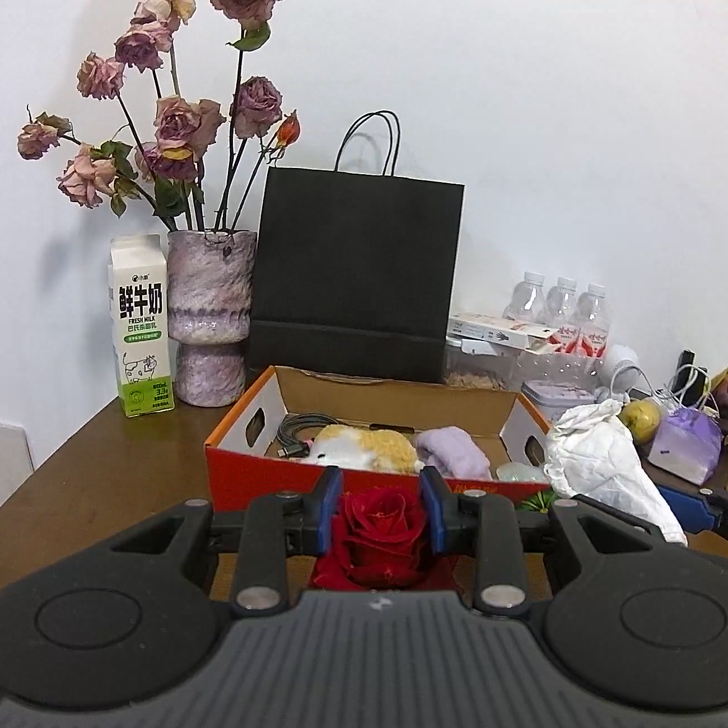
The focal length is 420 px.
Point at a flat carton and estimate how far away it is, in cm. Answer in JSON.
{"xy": [497, 334], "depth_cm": 53.3}
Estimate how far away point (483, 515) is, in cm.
9.3
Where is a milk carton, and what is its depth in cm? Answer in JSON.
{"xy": [139, 325], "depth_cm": 45.8}
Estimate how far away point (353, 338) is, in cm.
53.0
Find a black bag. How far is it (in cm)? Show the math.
Location: (357, 275)
Edges: (258, 243), (454, 266)
Span in pixels = √((454 - 258)² + (266 - 243)²) = 197 px
Physical span ≈ 24.7 cm
Distance from the camera = focal length × physical span / span in pixels = 420 × 24.7 / 197 = 52.7 cm
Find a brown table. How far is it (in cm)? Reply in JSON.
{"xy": [105, 476], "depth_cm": 35.3}
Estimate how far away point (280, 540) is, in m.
0.08
